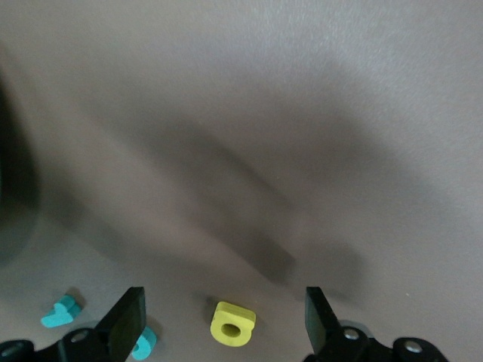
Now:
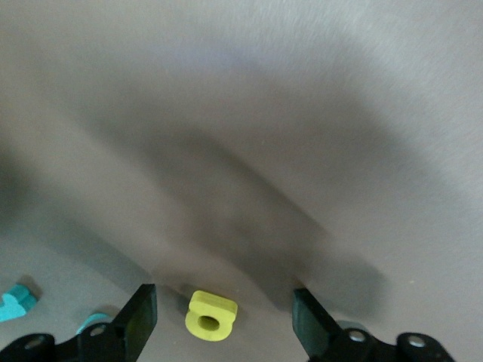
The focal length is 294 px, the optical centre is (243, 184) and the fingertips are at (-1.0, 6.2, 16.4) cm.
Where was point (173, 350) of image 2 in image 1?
[198, 356]
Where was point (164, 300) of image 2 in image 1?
[192, 311]
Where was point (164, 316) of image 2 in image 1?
[191, 324]
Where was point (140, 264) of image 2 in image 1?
[171, 277]
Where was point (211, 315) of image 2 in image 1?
[233, 323]
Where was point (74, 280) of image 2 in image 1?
[113, 291]
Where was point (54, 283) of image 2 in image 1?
[96, 294]
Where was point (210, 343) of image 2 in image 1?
[232, 348]
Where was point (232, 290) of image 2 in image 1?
[251, 301]
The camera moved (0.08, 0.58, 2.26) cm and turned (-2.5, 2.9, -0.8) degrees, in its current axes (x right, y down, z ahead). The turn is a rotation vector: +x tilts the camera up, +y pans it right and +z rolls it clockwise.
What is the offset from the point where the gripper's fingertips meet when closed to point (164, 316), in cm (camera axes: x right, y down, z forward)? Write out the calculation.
Same point in image 1: (191, 324)
Lens distortion: small
Corrected for the turn = (191, 324) rotated by (2.5, -2.9, 0.8) degrees = (175, 309)
Shift in x = 175 - 164 = 11 px
Pixels from centre = 175 - 243 = -68 px
Depth = (focal length × move right - pixels from centre × move ahead) / shift = (294 × 0.08 - (-68) × 2.26) / 11 = (23.52 - (-153.68)) / 11 = 177.2 / 11 = 16.1 cm
Right of the camera = (x - centre x) × depth / focal length = (164 - 243) × 16.1 / 294 = -4.3 cm
Down from the camera = (y - centre y) × depth / focal length = (316 - 184) × 16.1 / 294 = 7.2 cm
Offset = (right, down, depth) - fingertips = (-4.3, 7.2, 16.1) - (-1.0, 6.2, 16.4) = (-3.3, 1.0, -0.3) cm
Would closing now pinch that exact spot? maybe
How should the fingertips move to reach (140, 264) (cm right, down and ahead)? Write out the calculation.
Same point in image 1: (171, 277)
Lens distortion: small
Corrected for the turn = (171, 277) rotated by (2.5, -2.9, 0.8) degrees = (155, 263)
Shift in x = 155 - 140 = 15 px
Pixels from centre = 155 - 243 = -88 px
Depth = (focal length × move right - pixels from centre × move ahead) / shift = (294 × 0.08 - (-88) × 2.26) / 15 = (23.52 - (-198.88)) / 15 = 222.4 / 15 = 14.8 cm
Right of the camera = (x - centre x) × depth / focal length = (140 - 243) × 14.8 / 294 = -5.2 cm
Down from the camera = (y - centre y) × depth / focal length = (264 - 184) × 14.8 / 294 = 4.0 cm
Offset = (right, down, depth) - fingertips = (-5.2, 4.0, 14.8) - (-1.0, 6.2, 16.4) = (-4.2, -2.2, -1.6) cm
Would closing now pinch that exact spot? no
